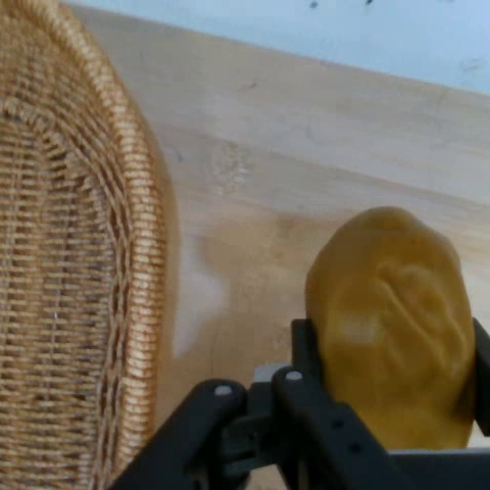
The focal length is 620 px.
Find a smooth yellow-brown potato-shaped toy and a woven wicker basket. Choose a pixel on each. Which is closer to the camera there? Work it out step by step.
Smooth yellow-brown potato-shaped toy: at (392, 327), depth: about 15.1 cm
Woven wicker basket: at (57, 256), depth: about 28.3 cm
Depths: 15.1 < 28.3
Closer: smooth yellow-brown potato-shaped toy
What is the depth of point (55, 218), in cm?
28.3
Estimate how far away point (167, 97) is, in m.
0.29
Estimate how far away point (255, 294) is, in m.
0.27
